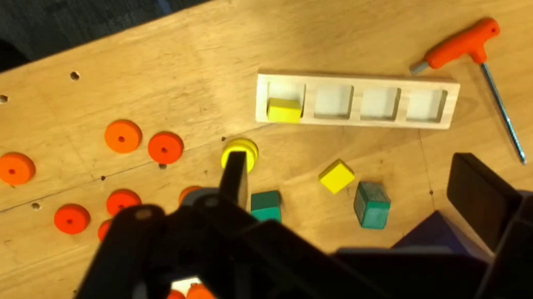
Operator: Does the round orange block seen at (15, 167) measure less than 3 inches from side to side? (yes/no)
Robot: Yes
Operator: distance camera the wooden board seen at (412, 111)
A rough figure will do.
Robot: ~17 inches
